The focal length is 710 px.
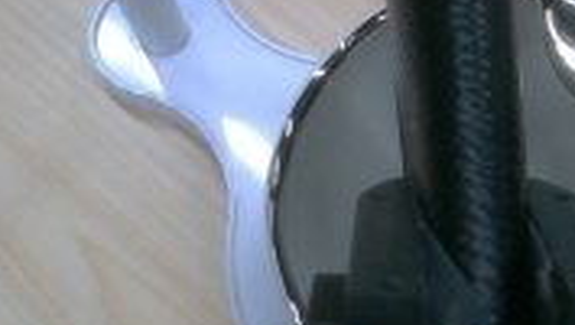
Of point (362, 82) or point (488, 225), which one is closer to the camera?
point (488, 225)

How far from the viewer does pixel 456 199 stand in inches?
3.61

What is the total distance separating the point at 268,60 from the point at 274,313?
4.00 inches

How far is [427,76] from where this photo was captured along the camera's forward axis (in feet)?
0.33

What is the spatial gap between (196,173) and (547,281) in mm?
222

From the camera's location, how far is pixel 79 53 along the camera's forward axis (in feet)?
1.04

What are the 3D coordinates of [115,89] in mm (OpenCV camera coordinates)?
(-69, -30, 307)

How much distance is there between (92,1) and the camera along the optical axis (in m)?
0.33

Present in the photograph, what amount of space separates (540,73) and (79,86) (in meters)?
0.20

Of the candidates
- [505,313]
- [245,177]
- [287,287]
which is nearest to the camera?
[505,313]

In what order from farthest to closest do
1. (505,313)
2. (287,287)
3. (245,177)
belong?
(245,177) > (287,287) > (505,313)

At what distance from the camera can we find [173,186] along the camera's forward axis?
0.951 feet

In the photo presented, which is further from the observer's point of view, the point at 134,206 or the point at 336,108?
the point at 134,206

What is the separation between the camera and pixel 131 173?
0.29 metres

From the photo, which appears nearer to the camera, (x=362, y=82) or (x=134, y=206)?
(x=362, y=82)

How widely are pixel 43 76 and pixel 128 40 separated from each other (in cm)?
4.2

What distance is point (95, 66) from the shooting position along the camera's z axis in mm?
297

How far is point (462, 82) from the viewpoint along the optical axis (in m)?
0.10

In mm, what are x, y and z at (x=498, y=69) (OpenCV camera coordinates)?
(29, -13, 95)

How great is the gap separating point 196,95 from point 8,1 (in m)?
0.10

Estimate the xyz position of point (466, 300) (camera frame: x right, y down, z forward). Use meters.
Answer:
(0.023, 0.018, 0.088)

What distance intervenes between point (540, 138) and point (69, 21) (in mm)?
222

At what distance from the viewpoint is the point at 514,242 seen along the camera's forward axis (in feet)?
0.29
